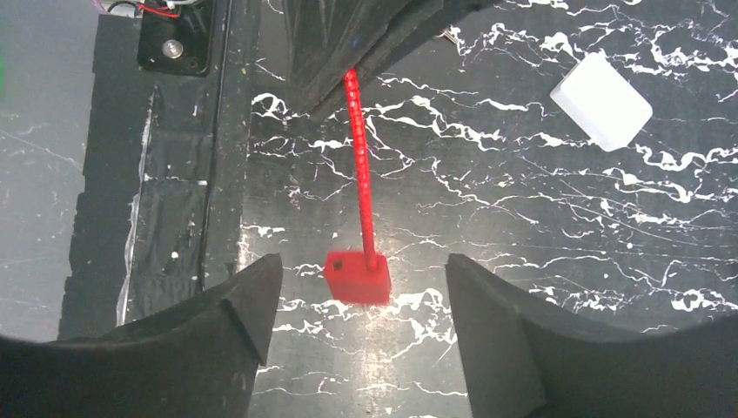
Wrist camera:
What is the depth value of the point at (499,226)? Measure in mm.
It's about 423 mm away.
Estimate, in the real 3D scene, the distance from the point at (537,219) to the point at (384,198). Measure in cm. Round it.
The distance is about 18 cm.
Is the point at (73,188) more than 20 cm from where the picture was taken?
yes
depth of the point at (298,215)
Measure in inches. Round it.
I'd estimate 16 in.
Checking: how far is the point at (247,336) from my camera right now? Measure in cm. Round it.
The point at (247,336) sits about 11 cm away.
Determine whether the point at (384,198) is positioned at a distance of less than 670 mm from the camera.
yes
